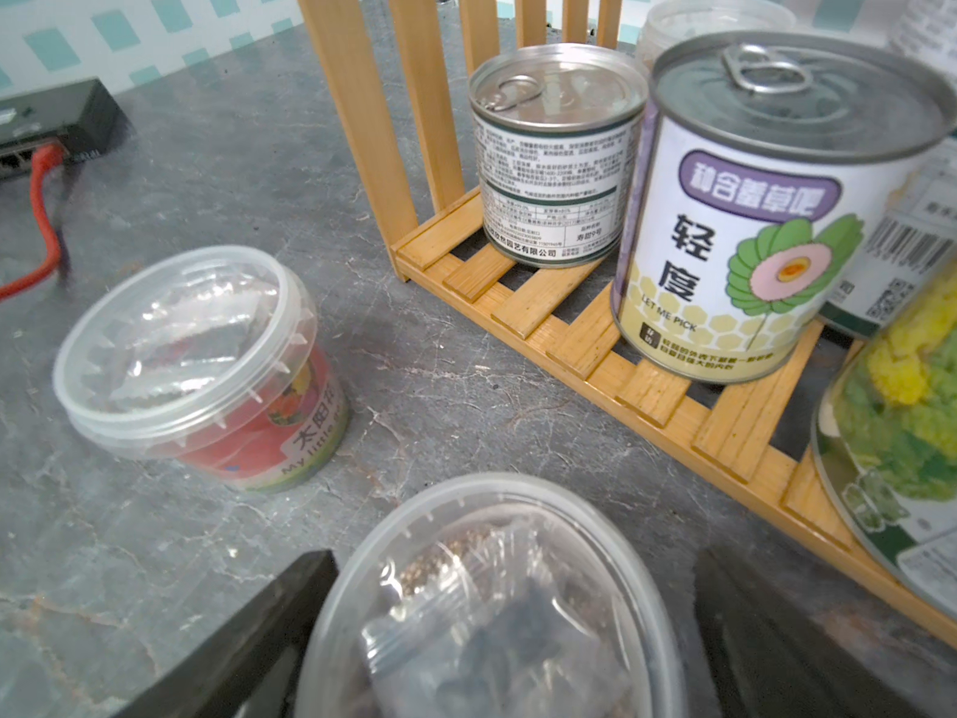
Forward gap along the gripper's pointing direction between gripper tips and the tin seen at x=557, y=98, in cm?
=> About 13.5 centimeters
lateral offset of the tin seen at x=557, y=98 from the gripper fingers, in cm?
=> Right by 1.6 centimeters
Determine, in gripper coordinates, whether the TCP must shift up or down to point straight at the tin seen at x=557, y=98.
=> Up
